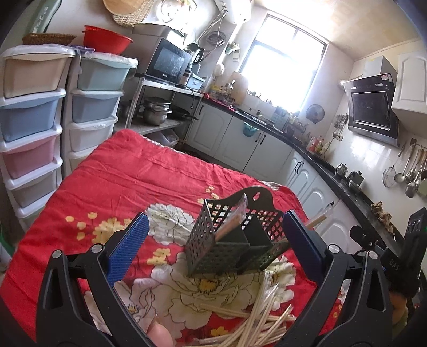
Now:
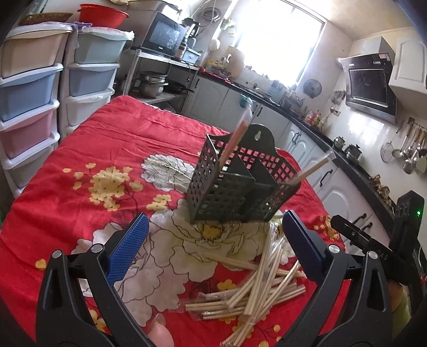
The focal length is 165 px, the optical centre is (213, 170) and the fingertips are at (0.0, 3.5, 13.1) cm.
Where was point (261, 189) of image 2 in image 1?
[255, 250]
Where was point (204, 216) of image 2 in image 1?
[201, 271]
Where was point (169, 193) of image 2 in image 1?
[168, 247]
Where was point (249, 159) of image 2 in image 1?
[247, 217]
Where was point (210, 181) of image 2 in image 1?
[206, 248]
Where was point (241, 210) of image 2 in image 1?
[237, 265]
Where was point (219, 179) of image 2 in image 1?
[215, 247]
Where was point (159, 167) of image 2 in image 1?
[159, 220]
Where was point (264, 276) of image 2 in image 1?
[254, 323]
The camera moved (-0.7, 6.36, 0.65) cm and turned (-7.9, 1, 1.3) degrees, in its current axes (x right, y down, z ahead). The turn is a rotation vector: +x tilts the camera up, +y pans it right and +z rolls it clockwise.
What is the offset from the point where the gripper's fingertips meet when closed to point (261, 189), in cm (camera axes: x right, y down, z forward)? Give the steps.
In image 1: (255, 250)
Lens distortion: too large to triangulate
Depth by eye ~ 24.9 cm
Right of the camera ~ 7.5 cm
Down from the camera ~ 3.0 cm
Offset = (right, down, depth) - fingertips = (7.5, 3.0, 24.9) - (0.0, 3.5, 13.1) = (7.5, -0.5, 11.8) cm
Between the fingers? no
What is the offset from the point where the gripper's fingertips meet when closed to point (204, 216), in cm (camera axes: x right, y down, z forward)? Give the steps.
In image 1: (201, 271)
Lens distortion: too large to triangulate
Depth by eye ~ 24.9 cm
Right of the camera ~ -1.3 cm
Down from the camera ~ 7.2 cm
Offset = (right, down, depth) - fingertips = (-1.3, 7.2, 24.9) - (0.0, 3.5, 13.1) = (-1.3, 3.7, 11.8) cm
Between the fingers? no
